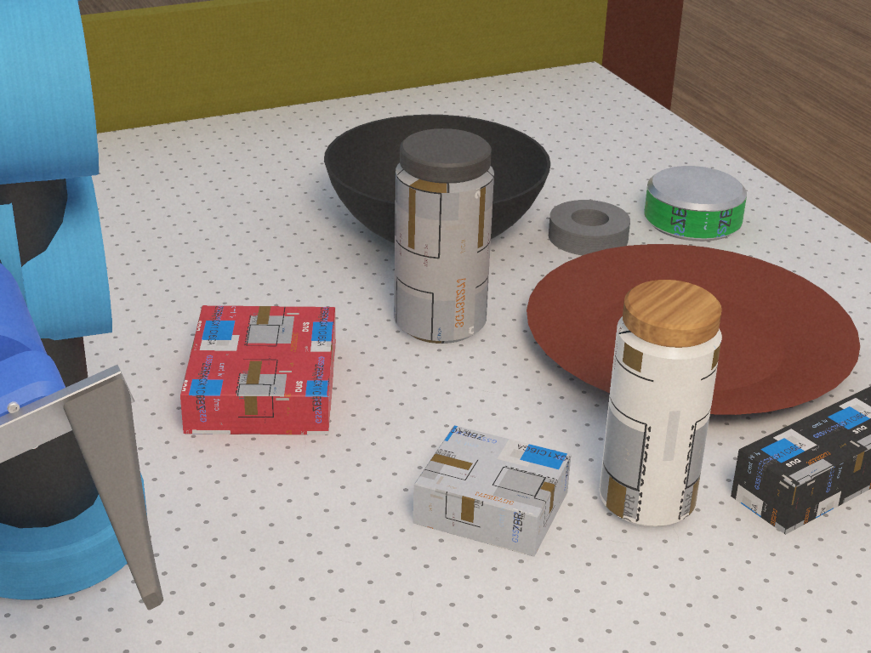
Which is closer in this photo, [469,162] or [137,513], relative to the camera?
[137,513]

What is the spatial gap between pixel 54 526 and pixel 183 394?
0.149 m

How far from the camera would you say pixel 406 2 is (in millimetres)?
1419

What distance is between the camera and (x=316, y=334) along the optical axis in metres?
0.975

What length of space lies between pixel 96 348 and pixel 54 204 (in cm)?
34.0

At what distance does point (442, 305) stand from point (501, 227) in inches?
5.50

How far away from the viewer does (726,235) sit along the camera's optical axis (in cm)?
118.2

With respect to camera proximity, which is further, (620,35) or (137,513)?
(620,35)

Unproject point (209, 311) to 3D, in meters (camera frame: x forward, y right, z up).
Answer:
(0.998, -0.162, 0.011)

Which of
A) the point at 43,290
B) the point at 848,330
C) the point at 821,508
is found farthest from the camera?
the point at 848,330

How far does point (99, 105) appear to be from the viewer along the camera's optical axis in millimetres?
1334

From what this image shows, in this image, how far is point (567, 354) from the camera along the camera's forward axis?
3.261 ft

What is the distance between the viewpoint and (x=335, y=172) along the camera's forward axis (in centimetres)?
116.8

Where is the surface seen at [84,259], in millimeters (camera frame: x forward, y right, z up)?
(702, -177, 34)

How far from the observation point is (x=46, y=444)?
75.9 cm

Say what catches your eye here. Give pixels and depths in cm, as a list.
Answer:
- box (260, 371): 93.3 cm
- can (695, 203): 116.4 cm

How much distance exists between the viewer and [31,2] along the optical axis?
62.8cm

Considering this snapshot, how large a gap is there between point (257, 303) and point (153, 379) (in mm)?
125
